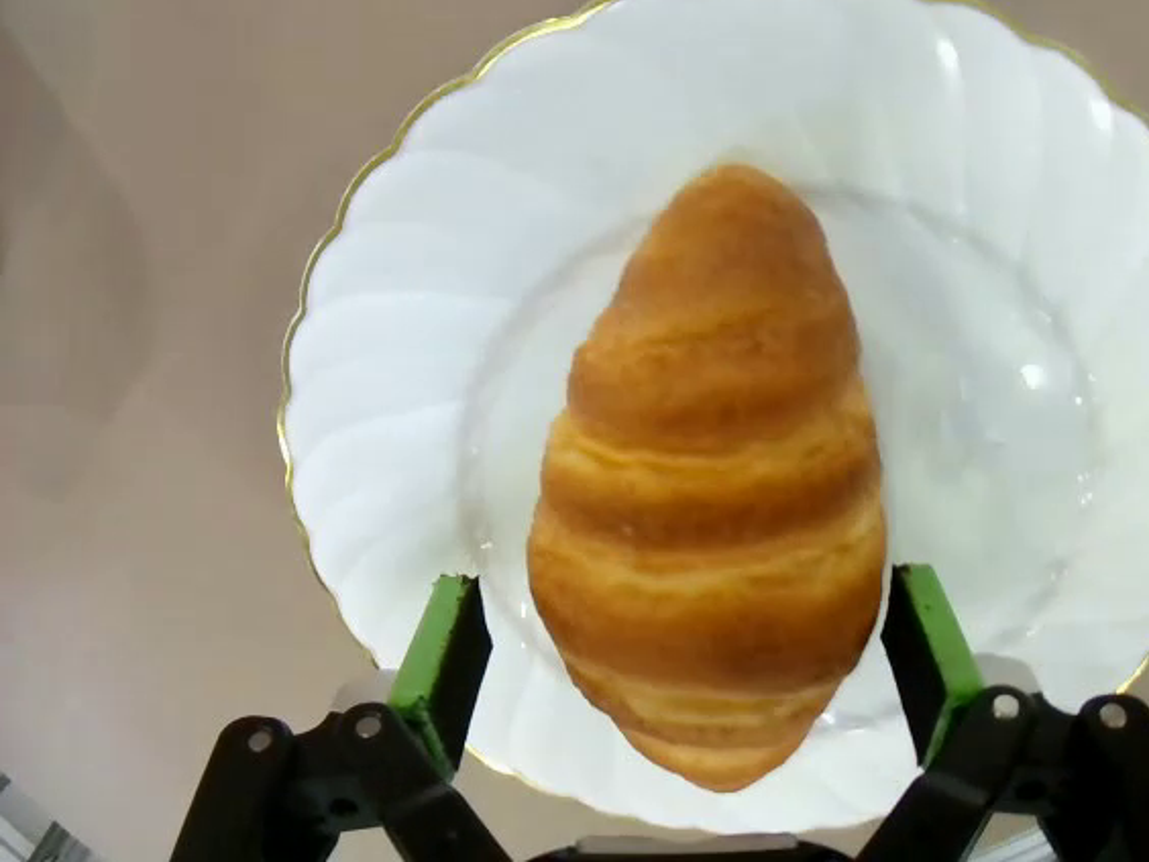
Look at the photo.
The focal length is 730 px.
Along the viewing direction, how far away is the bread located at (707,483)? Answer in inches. About 4.4 inches from the camera.
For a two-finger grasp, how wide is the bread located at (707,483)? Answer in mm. Approximately 61 millimetres.
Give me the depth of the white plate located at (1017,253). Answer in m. The camera is 0.121 metres from the white plate located at (1017,253).
